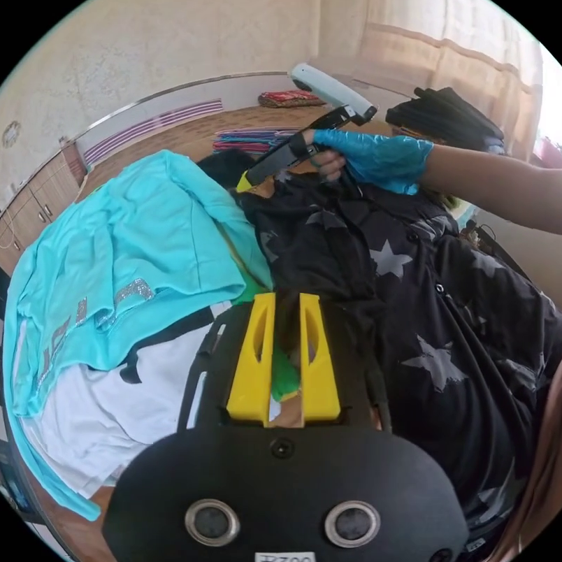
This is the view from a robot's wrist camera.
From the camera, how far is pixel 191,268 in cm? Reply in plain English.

Close to 23.0 centimetres.

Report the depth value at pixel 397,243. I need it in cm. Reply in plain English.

Depth: 31.4 centimetres.

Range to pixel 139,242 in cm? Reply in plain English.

I'd say 25.2 centimetres.

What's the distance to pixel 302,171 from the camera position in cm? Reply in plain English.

Its depth is about 52.2 centimetres.

